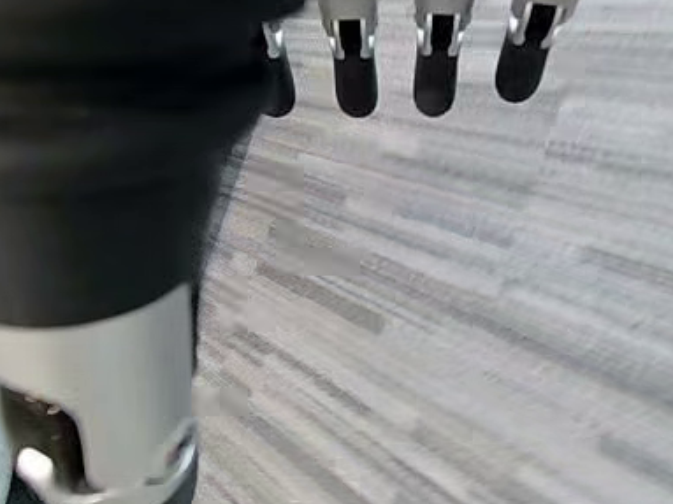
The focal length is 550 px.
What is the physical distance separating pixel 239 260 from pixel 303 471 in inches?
13.98

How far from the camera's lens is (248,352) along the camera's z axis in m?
0.900

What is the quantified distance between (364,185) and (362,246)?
9.4cm

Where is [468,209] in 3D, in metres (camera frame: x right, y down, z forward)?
(0.168, -0.055, 0.699)

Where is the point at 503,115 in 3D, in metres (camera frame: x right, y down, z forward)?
(0.212, -0.175, 0.689)

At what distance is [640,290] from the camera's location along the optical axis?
1.844ft

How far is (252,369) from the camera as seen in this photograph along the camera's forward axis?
2.909 ft

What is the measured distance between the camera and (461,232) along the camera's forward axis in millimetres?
699

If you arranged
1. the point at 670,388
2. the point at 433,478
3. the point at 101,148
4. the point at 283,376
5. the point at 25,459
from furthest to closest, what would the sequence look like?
the point at 283,376, the point at 433,478, the point at 670,388, the point at 25,459, the point at 101,148

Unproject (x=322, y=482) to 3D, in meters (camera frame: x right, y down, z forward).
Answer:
(-0.019, 0.309, 0.765)

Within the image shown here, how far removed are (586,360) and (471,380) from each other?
0.130 meters

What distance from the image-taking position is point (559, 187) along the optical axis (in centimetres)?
63.0

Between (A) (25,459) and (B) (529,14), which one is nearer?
(A) (25,459)

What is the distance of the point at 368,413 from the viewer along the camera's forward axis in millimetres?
737

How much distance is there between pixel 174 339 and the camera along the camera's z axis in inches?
2.63

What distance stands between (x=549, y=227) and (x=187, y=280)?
624mm

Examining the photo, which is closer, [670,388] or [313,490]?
[670,388]

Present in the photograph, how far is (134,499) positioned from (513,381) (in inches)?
23.63

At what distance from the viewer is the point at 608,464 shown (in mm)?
553

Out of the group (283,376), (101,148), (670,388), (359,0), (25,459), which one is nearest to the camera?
(101,148)

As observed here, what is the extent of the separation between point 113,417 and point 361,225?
743mm

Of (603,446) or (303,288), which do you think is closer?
(603,446)

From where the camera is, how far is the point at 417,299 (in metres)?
0.722
